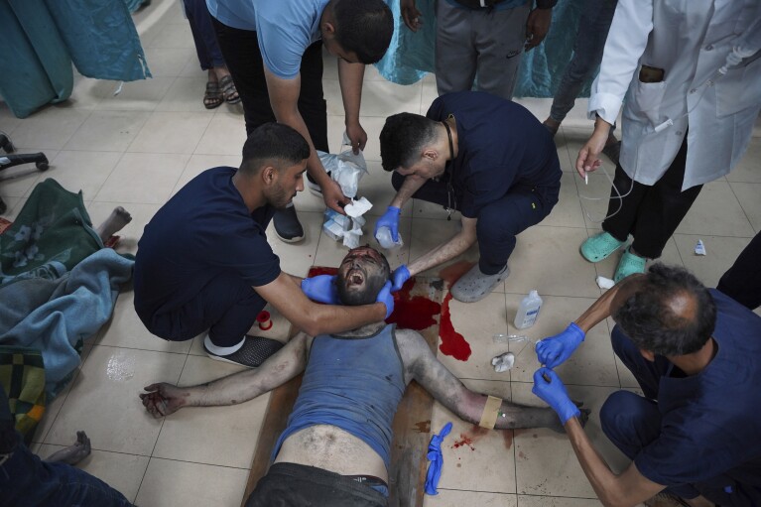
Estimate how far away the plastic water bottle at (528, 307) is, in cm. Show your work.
Edges: (536, 290), (520, 330)
Actual size ≈ 19.6 cm
Size in pixels = √((536 - 520)² + (330 - 290)²) = 43 px
Focal length ≈ 500 px
Distance from the camera = focal length · actual size / size in pixels = 500 · 19.6 / 43 = 227.9 cm
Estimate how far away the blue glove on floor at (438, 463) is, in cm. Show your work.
Edges: (446, 423), (430, 495)
Actual size ≈ 28.8 cm
Size in pixels = √((446 - 430)² + (495 - 423)²) = 74 px
Distance from the camera = focal length · actual size / size in pixels = 500 · 28.8 / 74 = 194.6 cm
